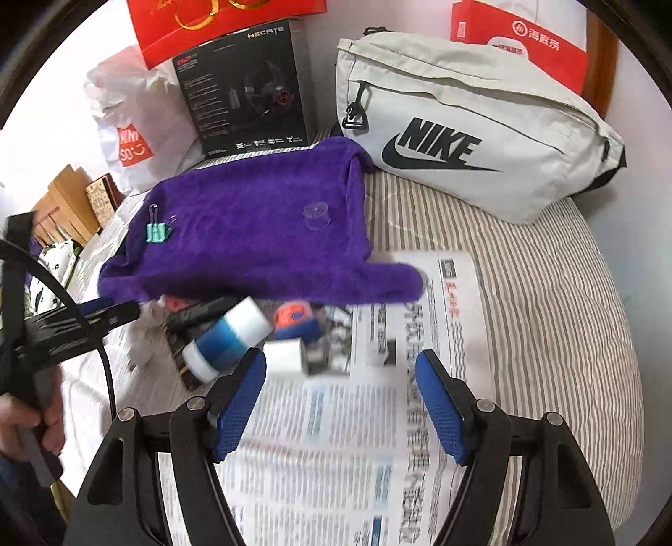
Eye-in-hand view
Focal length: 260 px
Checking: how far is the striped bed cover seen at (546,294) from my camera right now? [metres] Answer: 0.213 metres
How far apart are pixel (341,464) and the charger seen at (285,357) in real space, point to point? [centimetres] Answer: 8.8 centimetres
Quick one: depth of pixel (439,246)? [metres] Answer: 0.257 metres
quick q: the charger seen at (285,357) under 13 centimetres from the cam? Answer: no
